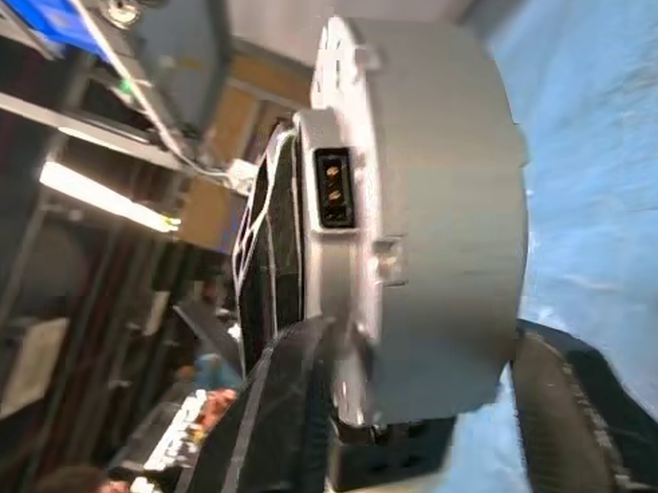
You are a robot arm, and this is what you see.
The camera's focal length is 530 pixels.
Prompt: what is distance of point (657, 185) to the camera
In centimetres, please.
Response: 25.3 cm

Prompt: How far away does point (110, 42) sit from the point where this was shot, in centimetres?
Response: 63.2 cm

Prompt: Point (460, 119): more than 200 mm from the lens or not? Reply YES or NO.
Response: NO

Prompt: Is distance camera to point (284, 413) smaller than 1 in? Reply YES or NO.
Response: NO

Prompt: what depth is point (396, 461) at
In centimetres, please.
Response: 14.1 cm

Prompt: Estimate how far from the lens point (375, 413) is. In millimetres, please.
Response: 97 mm

